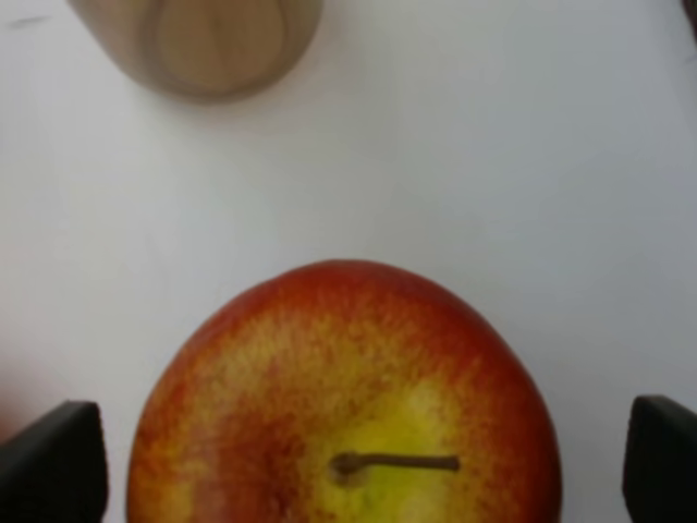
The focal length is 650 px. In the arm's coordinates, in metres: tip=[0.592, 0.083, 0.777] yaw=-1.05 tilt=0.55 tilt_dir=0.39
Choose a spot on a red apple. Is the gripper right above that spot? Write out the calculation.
Red apple: at (343, 404)
Where the gripper would land: (372, 434)
Error right in the image ~ -0.007 m
Error up in the image ~ 0.006 m
Image right, in the arm's axes = (cos(yaw), sin(yaw)) = (cos(-1.05), sin(-1.05)) = (0.498, -0.867)
Image up, in the arm's axes = (-sin(yaw), cos(yaw)) = (0.867, 0.498)
Move = error right * image right + error up * image up = -0.007 * (0.498, -0.867) + 0.006 * (0.867, 0.498) = (0.002, 0.009) m
Goal = tip + move = (0.592, 0.083) + (0.002, 0.009) = (0.594, 0.092) m
Length of the move = sqrt(0.002**2 + 0.009**2) = 0.009 m
Lined up (within 0.02 m)? 0.009 < 0.02, so yes
